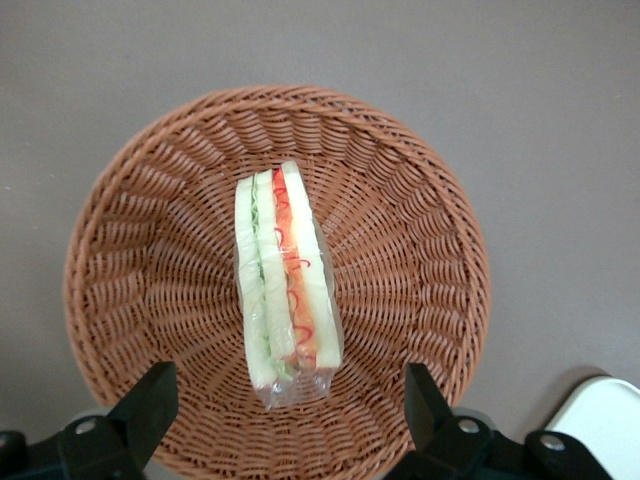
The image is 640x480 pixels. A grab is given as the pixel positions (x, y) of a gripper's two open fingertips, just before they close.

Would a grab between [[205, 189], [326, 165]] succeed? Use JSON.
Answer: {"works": false, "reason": "off_balance"}

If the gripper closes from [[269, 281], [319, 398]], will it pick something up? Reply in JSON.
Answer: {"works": false, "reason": "slips"}

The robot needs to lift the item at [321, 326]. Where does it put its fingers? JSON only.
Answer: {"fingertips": [[219, 291], [344, 257]]}

